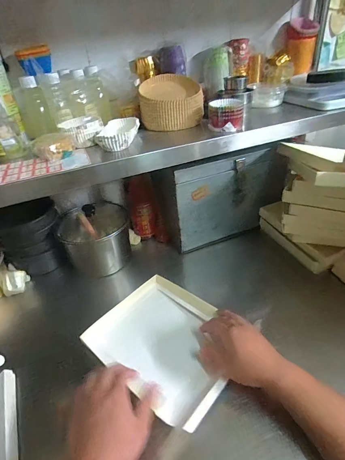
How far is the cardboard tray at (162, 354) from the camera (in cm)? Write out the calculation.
Endpoints: (122, 300), (219, 396)
Real size ≈ 27.2 cm
Size in the image = √((219 − 122)² + (396 − 300)²) = 136 px
Focal length ≈ 280 px
Distance from the camera = focal length × real size / size in the image = 280 × 27.2 / 136 = 56.0 cm
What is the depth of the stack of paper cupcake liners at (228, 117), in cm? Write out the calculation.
Endpoints: (208, 115), (244, 115)
Real size ≈ 8.0 cm
Size in the image = 244 − 208 = 36 px
Distance from the camera = focal length × real size / size in the image = 280 × 8.0 / 36 = 62.2 cm
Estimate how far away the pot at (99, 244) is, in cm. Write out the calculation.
Endpoints: (100, 201), (100, 277)
Real size ≈ 21.1 cm
Size in the image = 277 − 201 = 76 px
Distance from the camera = focal length × real size / size in the image = 280 × 21.1 / 76 = 77.7 cm
